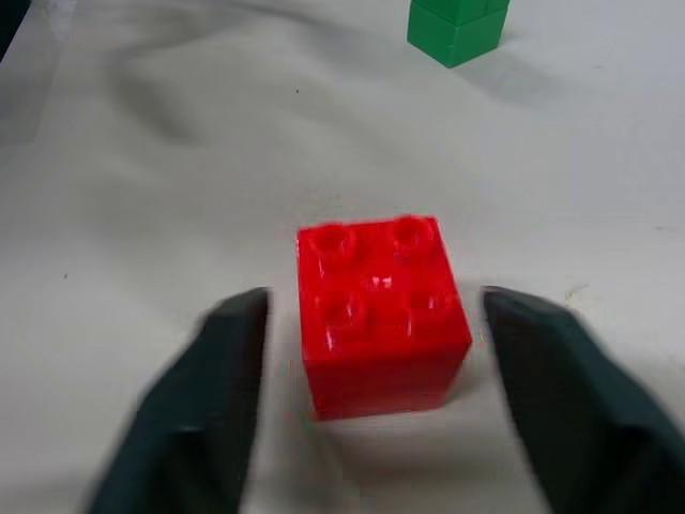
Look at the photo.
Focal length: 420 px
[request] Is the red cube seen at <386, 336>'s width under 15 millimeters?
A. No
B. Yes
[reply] A.
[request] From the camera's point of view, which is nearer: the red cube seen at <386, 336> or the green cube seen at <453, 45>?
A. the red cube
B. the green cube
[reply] A.
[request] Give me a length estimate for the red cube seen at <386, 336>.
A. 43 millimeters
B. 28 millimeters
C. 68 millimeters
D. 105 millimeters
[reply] A.
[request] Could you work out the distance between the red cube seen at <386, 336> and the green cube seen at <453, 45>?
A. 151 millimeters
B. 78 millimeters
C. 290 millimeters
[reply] A.
